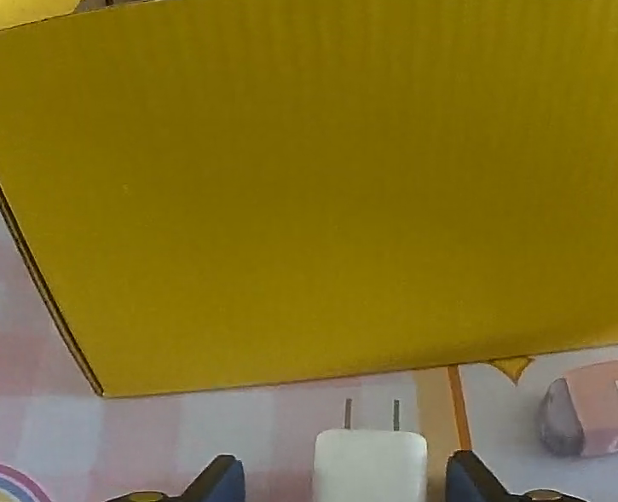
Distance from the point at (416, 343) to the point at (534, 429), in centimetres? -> about 4.3 cm
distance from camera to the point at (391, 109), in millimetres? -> about 121 mm
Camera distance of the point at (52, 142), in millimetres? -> about 120 mm
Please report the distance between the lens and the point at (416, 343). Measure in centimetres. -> about 17.5 cm
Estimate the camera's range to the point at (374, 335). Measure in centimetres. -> about 17.0 cm
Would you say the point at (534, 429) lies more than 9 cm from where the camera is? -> yes
